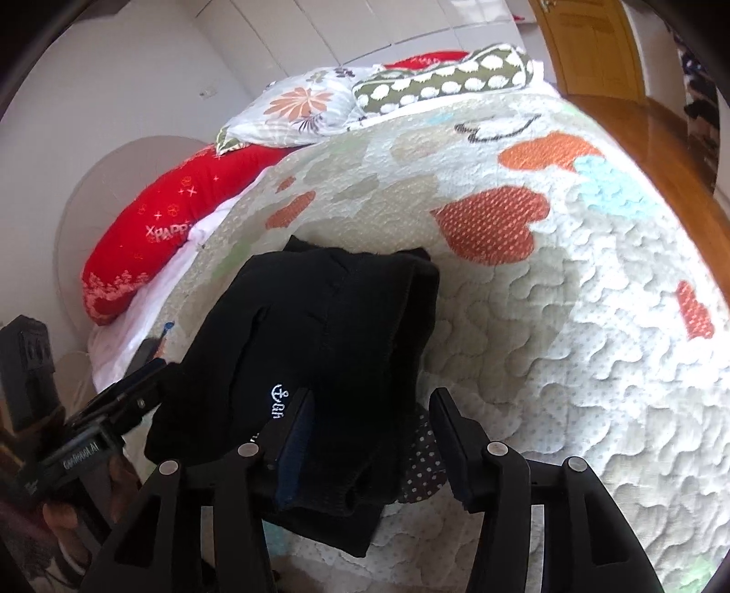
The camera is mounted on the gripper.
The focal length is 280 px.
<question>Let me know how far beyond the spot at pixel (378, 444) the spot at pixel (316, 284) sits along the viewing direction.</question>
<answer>4.2 centimetres.</answer>
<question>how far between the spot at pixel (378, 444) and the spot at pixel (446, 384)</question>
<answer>4.9 centimetres.</answer>
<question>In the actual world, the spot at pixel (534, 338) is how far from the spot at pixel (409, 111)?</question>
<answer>55.8 centimetres.</answer>
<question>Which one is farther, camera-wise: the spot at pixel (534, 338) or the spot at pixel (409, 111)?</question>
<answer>The spot at pixel (409, 111).</answer>
